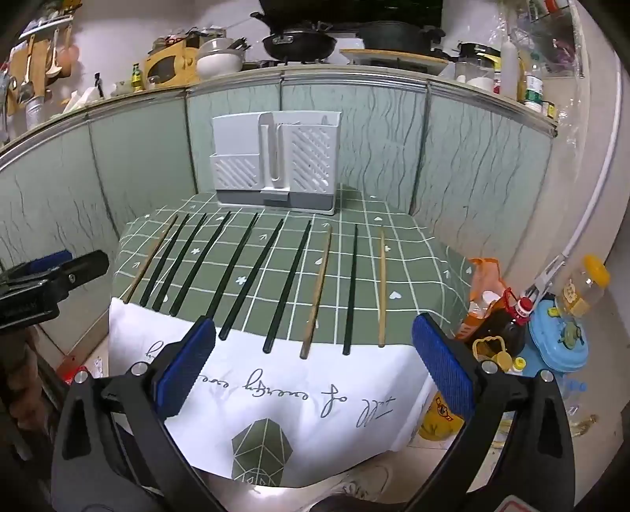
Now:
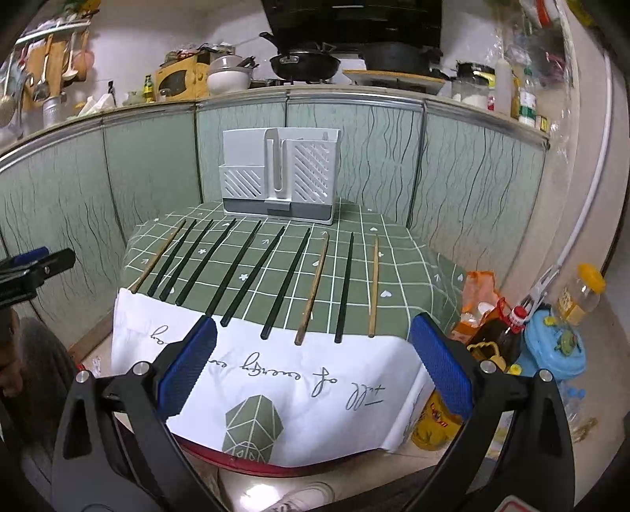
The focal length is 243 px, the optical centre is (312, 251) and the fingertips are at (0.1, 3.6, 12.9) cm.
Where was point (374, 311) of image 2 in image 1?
[383, 316]
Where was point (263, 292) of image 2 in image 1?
[263, 298]
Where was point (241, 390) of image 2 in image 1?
[246, 413]
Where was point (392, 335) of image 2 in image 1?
[403, 344]
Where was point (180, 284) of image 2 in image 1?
[173, 290]
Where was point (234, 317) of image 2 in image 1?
[232, 329]
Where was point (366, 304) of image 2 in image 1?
[375, 308]
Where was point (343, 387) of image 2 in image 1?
[353, 405]
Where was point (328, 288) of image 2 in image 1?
[334, 290]
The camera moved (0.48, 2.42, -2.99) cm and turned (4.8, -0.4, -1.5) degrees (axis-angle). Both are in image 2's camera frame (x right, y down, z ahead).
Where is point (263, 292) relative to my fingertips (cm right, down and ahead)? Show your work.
Match in image 1: (263, 298)
Lens distortion: small
Without the rotation = (263, 298) rotated by (-4.8, 0.4, 1.5) degrees = (262, 318)
Disparity in y = 318 - 292 = 26 px
Pixels from centre = 318 - 251 = 67 px
Depth = (focal length * move down - pixels from centre * move ahead) / disparity = (243 * 2.42 - 67 * (-2.99)) / 26 = (588.06 - (-200.33)) / 26 = 788.39 / 26 = 30.3 cm
Right of the camera ≈ -6.3 cm
Down from the camera ≈ 5.2 cm
From the fingertips = (right, down, depth) - fingertips = (-6.3, 5.2, 30.3) - (0.1, 3.6, 12.9) = (-6.4, 1.6, 17.4) cm
Between the fingers? no
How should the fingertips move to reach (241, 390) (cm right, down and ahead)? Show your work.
Match in image 1: (246, 413)
Lens distortion: too large to triangulate
Depth ≈ 18.2 cm
Right of the camera ≈ -6.2 cm
Down from the camera ≈ 12.2 cm
From the fingertips = (right, down, depth) - fingertips = (-6.2, 12.2, 18.2) - (0.1, 3.6, 12.9) = (-6.3, 8.6, 5.3) cm
Between the fingers? no
